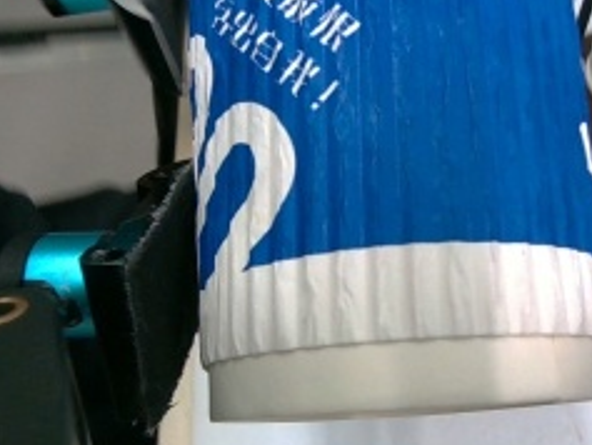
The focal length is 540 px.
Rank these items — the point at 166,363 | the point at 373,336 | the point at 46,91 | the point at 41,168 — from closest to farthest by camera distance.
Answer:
the point at 373,336, the point at 166,363, the point at 41,168, the point at 46,91

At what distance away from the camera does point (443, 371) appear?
65 mm

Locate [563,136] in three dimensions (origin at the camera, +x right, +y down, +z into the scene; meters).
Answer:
(0.039, -0.012, 0.076)

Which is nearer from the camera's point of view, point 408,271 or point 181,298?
point 408,271

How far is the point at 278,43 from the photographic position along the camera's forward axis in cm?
7.8

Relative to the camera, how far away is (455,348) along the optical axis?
6.6 centimetres

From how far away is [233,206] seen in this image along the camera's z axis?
7.9 cm

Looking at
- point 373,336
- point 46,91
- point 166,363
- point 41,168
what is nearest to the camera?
point 373,336

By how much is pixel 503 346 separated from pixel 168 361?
52 millimetres

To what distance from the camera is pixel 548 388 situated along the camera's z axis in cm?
6.7

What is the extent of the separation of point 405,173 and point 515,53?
24 millimetres

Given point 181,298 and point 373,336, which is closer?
point 373,336

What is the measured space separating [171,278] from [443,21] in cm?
5.7

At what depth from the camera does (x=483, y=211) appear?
6.9 cm

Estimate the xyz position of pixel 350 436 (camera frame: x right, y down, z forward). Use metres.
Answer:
(0.021, 0.078, 0.198)

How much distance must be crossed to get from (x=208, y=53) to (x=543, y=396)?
6.9 centimetres

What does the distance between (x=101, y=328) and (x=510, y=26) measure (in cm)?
7.3

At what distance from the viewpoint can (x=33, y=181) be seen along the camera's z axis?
1.20 metres

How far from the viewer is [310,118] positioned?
0.07m

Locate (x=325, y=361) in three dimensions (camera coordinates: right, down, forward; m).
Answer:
(0.004, 0.018, 0.069)

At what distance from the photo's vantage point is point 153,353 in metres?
0.08
